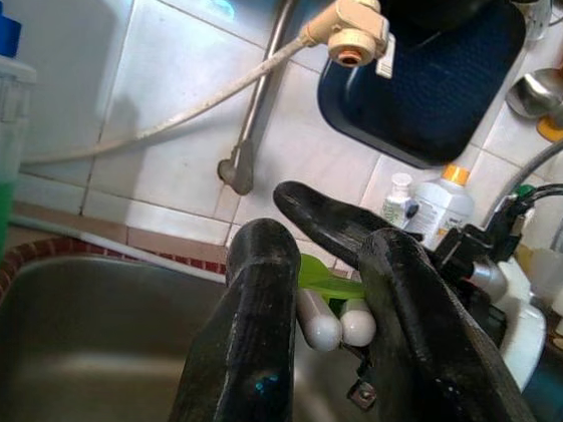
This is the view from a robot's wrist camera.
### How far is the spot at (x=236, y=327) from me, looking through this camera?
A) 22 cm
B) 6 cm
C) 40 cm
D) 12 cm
B) 6 cm

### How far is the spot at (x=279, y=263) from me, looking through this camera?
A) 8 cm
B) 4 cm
A) 8 cm

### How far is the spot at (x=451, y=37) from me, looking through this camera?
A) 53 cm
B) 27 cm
A) 53 cm

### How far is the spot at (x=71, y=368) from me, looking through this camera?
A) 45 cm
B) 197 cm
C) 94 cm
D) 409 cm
A) 45 cm

